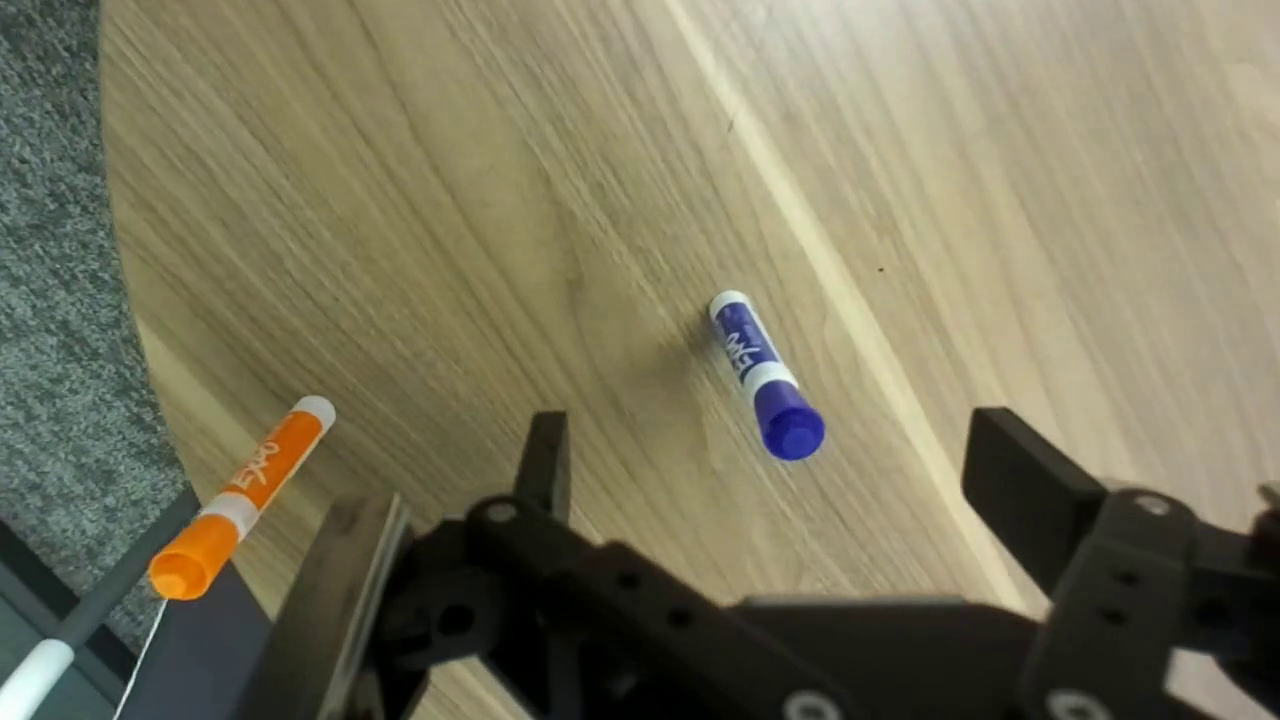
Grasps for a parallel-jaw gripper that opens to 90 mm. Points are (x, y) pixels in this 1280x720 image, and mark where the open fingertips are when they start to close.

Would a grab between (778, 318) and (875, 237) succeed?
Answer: No

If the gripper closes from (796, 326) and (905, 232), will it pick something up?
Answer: No

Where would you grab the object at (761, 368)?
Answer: [[725, 423], [814, 350]]

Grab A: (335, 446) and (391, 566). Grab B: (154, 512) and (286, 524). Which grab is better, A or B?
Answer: B

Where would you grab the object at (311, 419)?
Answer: [[161, 541], [284, 509]]

